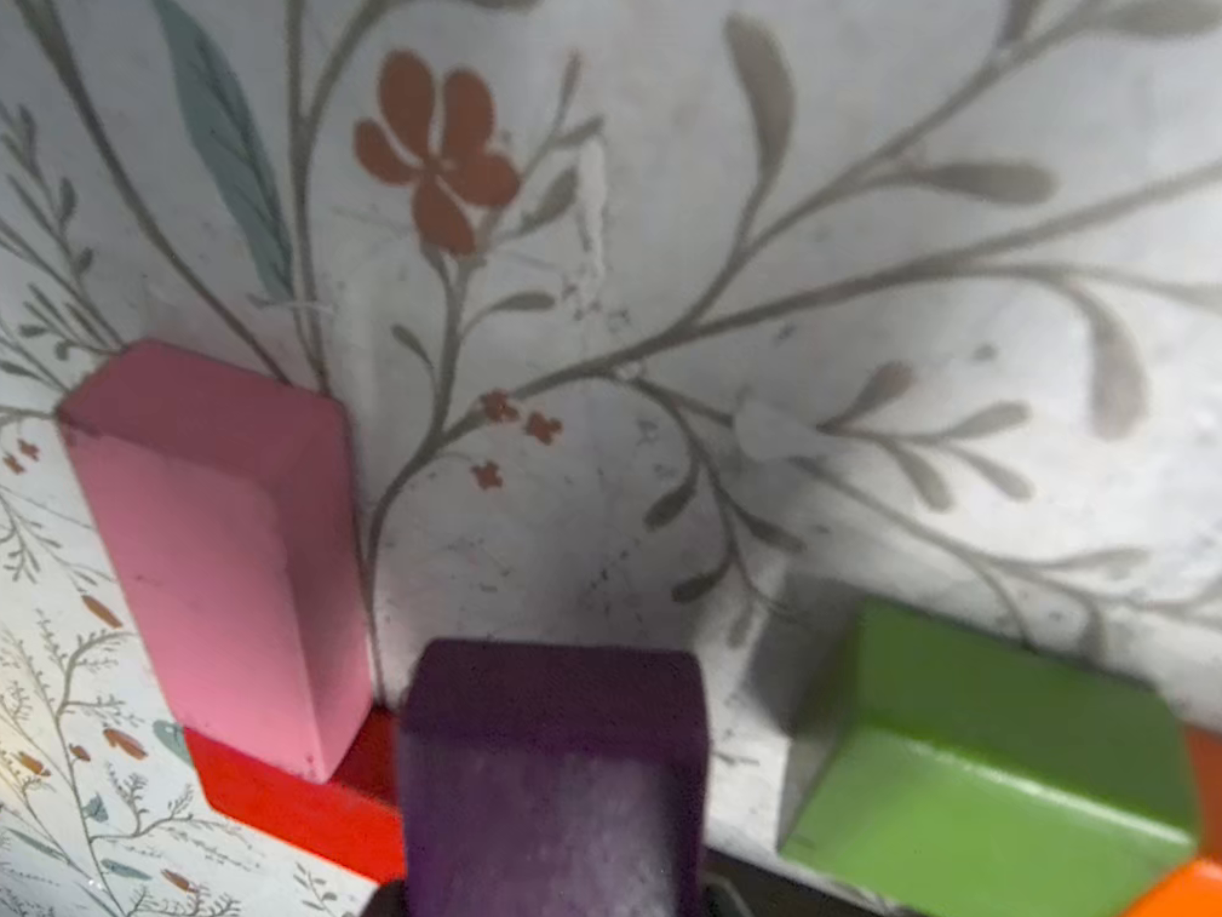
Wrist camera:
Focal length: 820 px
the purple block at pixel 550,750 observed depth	7cm.
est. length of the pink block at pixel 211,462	6cm.
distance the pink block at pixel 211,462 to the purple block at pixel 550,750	5cm.
